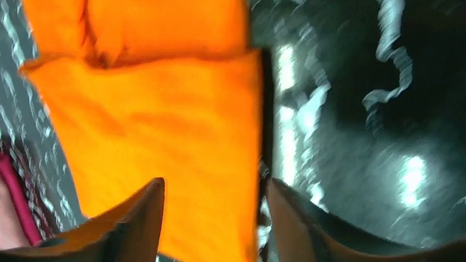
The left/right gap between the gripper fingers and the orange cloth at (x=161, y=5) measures 3.4 cm left.
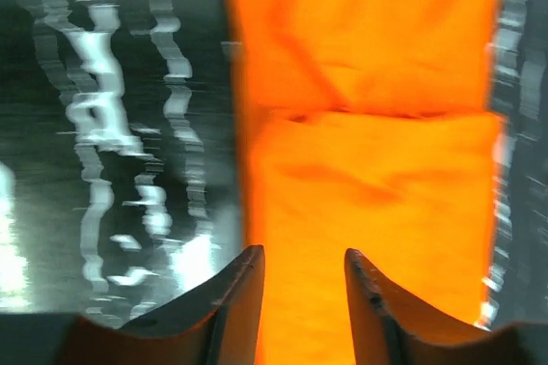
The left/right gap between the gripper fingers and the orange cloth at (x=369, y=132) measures 4.1 cm right.
